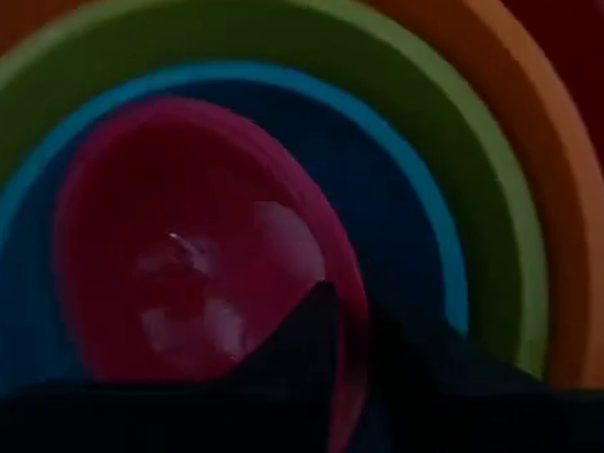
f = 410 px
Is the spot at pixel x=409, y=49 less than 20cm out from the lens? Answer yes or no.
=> Yes.
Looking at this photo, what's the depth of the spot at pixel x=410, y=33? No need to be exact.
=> Roughly 12cm.
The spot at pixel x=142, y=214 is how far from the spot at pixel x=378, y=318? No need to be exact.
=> Roughly 9cm.
